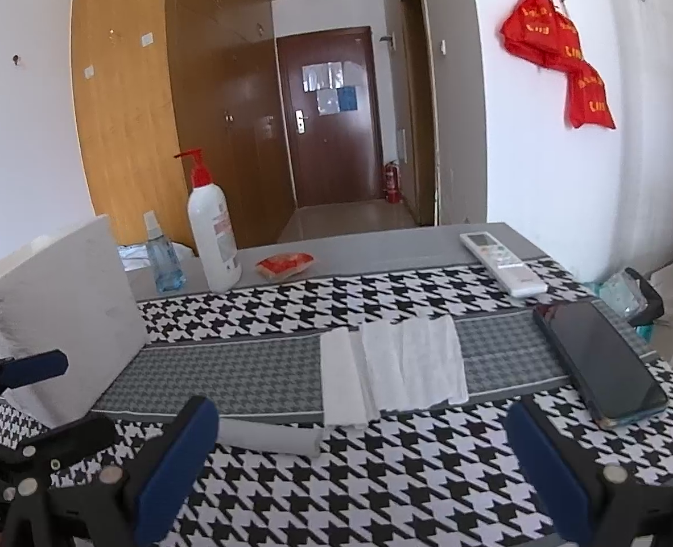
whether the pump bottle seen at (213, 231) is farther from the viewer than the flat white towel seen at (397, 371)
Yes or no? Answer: Yes
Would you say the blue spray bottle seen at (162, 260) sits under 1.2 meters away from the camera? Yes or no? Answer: Yes
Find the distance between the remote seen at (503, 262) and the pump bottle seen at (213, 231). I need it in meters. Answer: 0.37 meters
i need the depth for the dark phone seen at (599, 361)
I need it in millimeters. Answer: 225 millimeters
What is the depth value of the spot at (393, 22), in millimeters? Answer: 2661 millimeters
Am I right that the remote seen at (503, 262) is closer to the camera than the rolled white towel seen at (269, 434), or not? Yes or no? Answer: No
